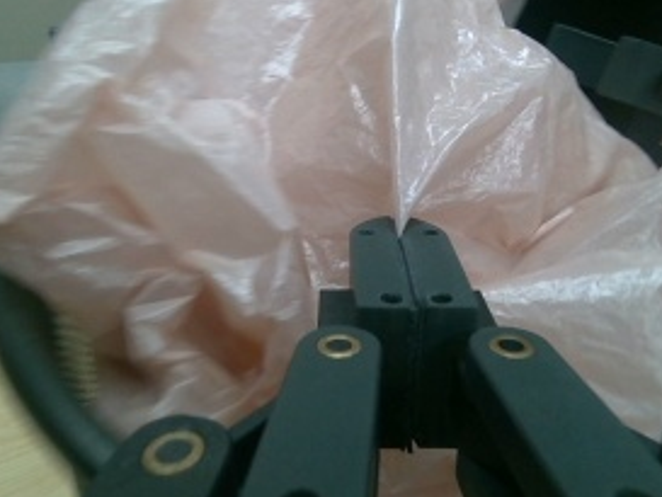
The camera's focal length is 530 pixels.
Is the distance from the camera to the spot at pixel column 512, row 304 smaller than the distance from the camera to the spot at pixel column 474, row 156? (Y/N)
Y

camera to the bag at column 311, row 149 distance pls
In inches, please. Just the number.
5

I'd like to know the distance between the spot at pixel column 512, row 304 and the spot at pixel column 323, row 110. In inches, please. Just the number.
3

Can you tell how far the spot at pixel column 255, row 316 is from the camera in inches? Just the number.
5

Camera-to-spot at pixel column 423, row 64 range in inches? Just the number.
5

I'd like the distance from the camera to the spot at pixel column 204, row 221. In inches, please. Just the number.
5

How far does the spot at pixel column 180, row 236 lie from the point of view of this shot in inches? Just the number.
5

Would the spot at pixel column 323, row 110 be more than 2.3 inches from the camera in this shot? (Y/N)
Y

